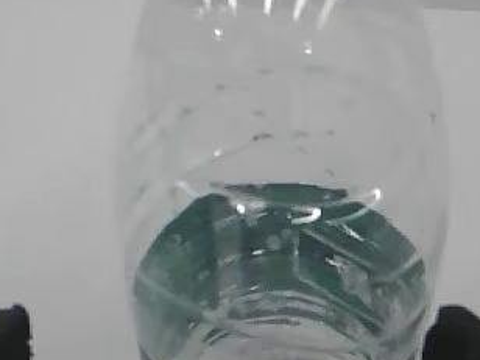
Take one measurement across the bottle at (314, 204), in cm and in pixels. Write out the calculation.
True size ≈ 12.2 cm
Opposite edges: (119, 204), (444, 204)
Apparent size = 444 - 119 = 325 px
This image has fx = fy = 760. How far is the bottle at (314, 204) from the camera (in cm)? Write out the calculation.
Depth = focal length · true size / apparent size = 760 · 12.2 / 325 = 28.5 cm
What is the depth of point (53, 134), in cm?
32.8
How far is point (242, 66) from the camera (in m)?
0.37
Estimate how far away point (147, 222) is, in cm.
28.2
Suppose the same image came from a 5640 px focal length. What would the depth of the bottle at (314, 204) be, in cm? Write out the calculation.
Depth = focal length · true size / apparent size = 5640 · 12.2 / 325 = 211.7 cm
